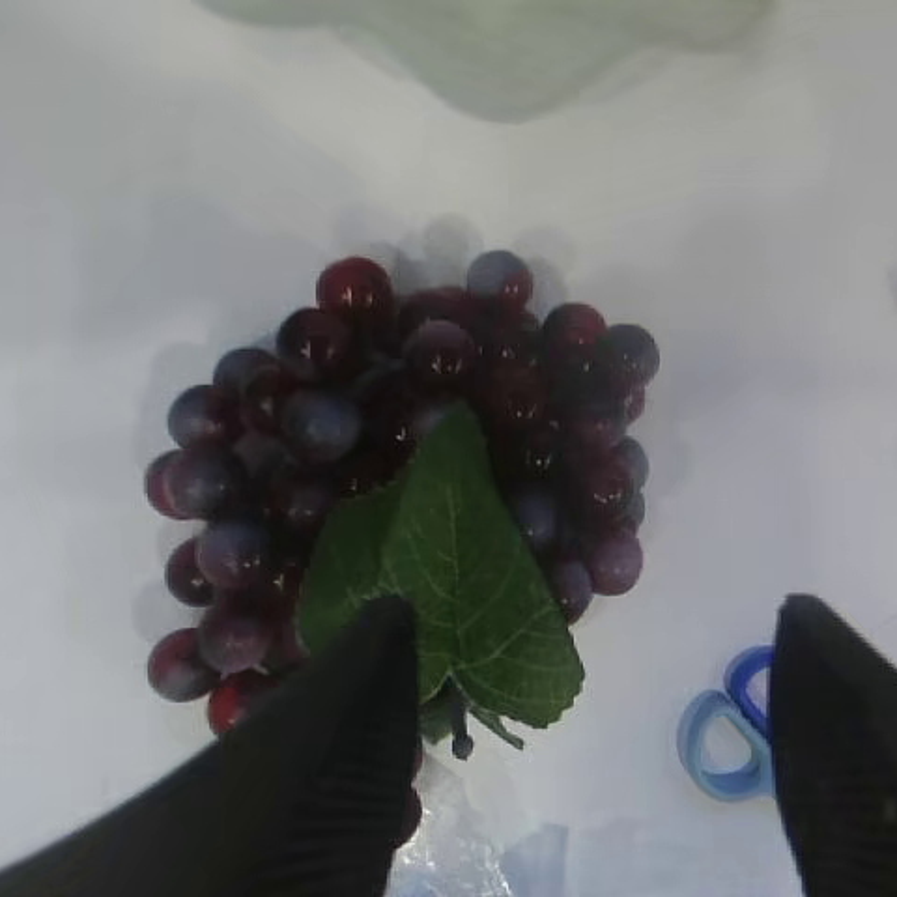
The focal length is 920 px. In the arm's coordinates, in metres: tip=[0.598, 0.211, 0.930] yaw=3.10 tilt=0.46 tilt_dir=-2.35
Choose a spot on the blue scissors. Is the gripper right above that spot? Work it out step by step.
Blue scissors: at (731, 705)
Going straight down, the gripper lands at: (502, 578)
Gap right in the picture ~ 0.099 m
Gap up in the picture ~ -0.067 m
Picture right, in the arm's axes = (cos(yaw), sin(yaw)) = (cos(3.10), sin(3.10)) = (-0.999, 0.042)
Picture up, in the arm's axes = (-sin(yaw), cos(yaw)) = (-0.042, -0.999)
Move = gap right * picture right + gap up * picture up = 0.099 * (-0.999, 0.042) + (-0.067) * (-0.042, -0.999) = (-0.096, 0.071) m
Target = tip + move = (0.598, 0.211) + (-0.096, 0.071) = (0.502, 0.282) m
Length of the move = sqrt((-0.096)**2 + 0.071**2) = 0.119 m
Lined up (within 0.02 m)? 0.119 >= 0.02, so no
